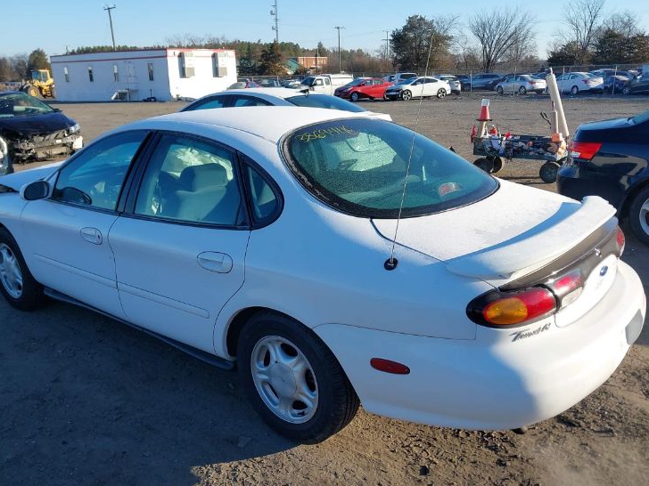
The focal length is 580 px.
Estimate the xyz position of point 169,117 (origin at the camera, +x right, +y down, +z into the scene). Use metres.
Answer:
(-1.00, -0.81, 3.74)

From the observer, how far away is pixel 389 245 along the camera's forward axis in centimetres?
253

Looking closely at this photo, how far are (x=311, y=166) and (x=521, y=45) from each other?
51.3 meters

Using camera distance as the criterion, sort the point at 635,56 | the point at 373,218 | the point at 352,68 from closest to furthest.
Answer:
the point at 373,218 < the point at 635,56 < the point at 352,68

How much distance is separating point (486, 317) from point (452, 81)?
41324mm

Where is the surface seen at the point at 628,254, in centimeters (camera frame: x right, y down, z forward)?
(295, 11, 568)

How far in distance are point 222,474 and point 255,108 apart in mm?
2373

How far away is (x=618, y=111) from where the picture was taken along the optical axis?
2417 cm

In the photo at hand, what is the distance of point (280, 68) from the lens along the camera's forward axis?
70490mm

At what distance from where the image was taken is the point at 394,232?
2.62 m

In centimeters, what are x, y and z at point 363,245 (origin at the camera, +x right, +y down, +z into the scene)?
(17, 1, 255)

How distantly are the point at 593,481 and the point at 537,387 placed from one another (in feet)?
2.37

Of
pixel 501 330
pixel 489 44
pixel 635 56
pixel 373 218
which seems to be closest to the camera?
pixel 501 330

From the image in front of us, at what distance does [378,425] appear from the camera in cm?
316

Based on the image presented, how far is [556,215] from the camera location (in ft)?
9.69

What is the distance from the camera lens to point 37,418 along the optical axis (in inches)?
129

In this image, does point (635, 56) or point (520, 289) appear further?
point (635, 56)

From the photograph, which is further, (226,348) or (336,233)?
(226,348)

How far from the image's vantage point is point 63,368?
3844mm

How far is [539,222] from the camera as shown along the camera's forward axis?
2843 millimetres

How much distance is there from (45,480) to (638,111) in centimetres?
2633

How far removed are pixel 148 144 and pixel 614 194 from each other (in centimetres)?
462
